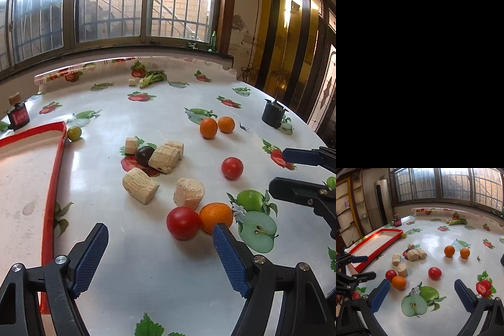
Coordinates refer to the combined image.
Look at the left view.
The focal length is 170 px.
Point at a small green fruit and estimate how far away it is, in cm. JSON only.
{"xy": [74, 133], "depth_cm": 26.0}
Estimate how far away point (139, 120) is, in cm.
32.2
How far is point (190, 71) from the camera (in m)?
0.608
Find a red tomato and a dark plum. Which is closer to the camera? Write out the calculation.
Red tomato: at (183, 223), depth ≈ 14.8 cm
Dark plum: at (144, 155), depth ≈ 21.9 cm
Comparison: 14.8 < 21.9
Answer: red tomato
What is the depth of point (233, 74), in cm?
64.7
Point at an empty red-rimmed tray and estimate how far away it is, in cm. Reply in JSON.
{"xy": [56, 175], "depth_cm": 19.1}
